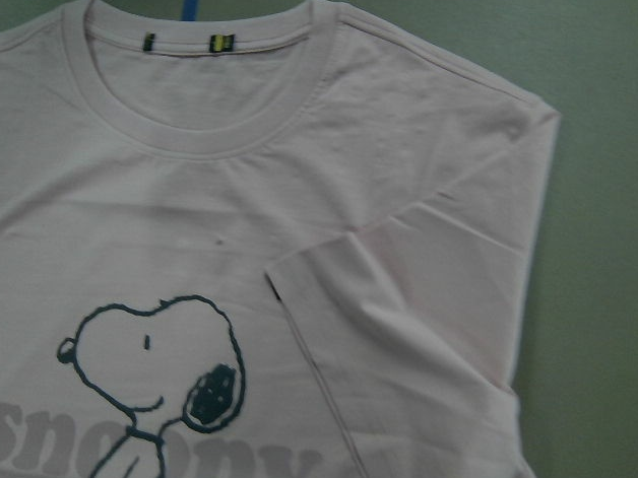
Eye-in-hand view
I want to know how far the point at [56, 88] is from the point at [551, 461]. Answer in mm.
379 mm.
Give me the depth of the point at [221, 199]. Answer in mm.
291 mm.
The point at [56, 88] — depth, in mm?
319 mm.
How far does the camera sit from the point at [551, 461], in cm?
24.6 cm.
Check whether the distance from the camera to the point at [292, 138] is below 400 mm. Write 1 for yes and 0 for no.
1
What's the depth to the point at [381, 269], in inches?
10.6 in.
